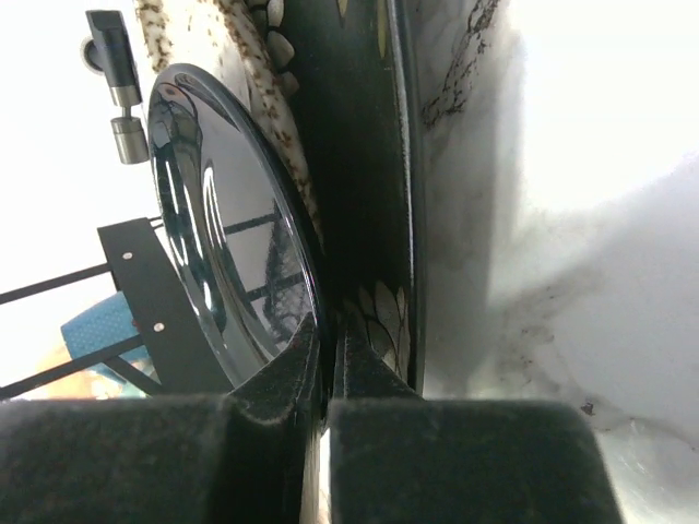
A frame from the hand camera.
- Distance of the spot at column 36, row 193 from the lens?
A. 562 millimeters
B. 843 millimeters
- A
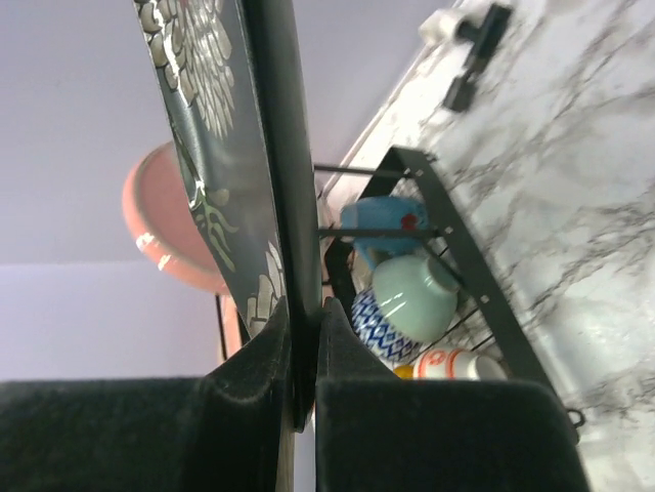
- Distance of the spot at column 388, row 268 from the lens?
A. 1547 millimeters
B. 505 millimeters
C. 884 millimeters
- B
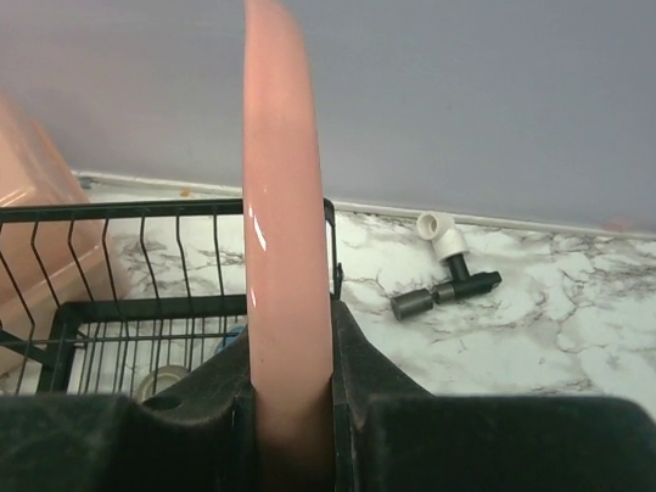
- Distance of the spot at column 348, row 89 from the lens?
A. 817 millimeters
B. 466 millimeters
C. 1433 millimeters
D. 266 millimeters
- B
